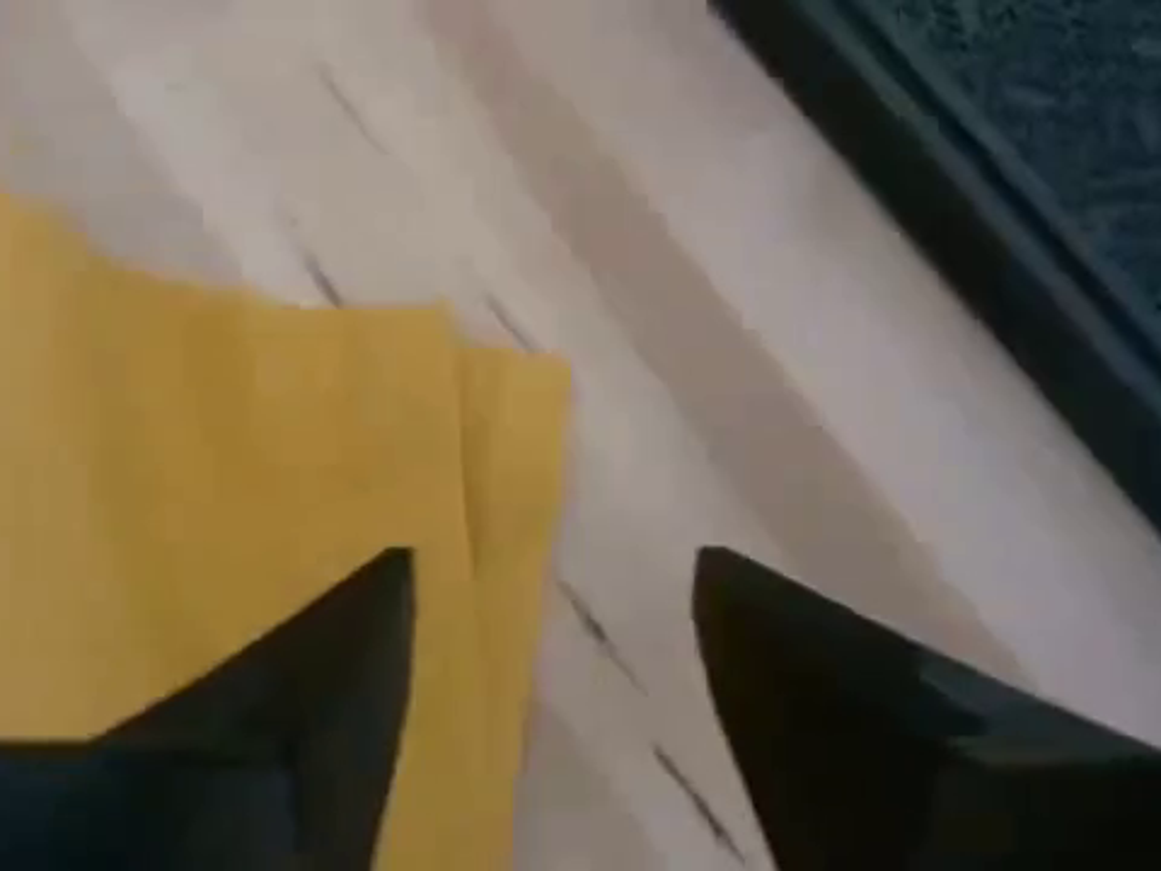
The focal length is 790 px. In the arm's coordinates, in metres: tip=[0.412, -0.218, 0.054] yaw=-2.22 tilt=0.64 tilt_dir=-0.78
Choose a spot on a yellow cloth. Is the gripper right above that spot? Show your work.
Yellow cloth: at (131, 451)
Where the gripper would land: (504, 599)
Gap right in the picture: about -0.076 m
Gap up in the picture: about 0.028 m
Picture right, in the arm's axes = (cos(yaw), sin(yaw)) = (cos(-2.22), sin(-2.22)) = (-0.605, -0.797)
Picture up, in the arm's axes = (-sin(yaw), cos(yaw)) = (0.797, -0.605)
Move = gap right * picture right + gap up * picture up = -0.076 * (-0.605, -0.797) + 0.028 * (0.797, -0.605) = (0.068, 0.044) m
New position = tip + move = (0.412, -0.218) + (0.068, 0.044) = (0.480, -0.174) m
Length of the move = sqrt(0.068^2 + 0.044^2) = 0.081 m
Lined up (within 0.02 m)? 0.081 >= 0.02, so no
